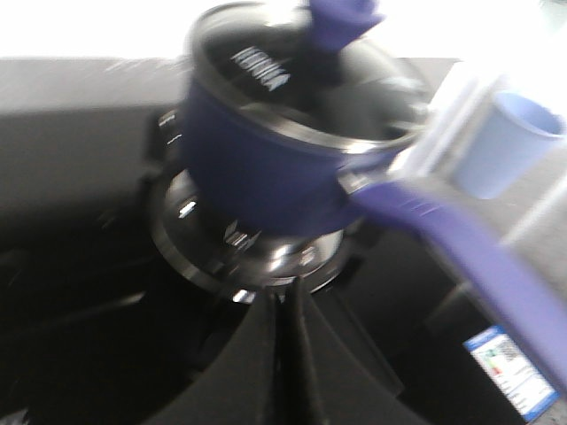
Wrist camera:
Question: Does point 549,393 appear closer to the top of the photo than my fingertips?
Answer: No.

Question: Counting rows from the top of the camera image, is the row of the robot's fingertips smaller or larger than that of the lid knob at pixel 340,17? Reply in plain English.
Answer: The row number is larger for the robot's fingertips.

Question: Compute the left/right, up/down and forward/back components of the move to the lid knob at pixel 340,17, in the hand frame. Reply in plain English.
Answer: 3cm to the right, 8cm up and 17cm forward in the hand's frame.

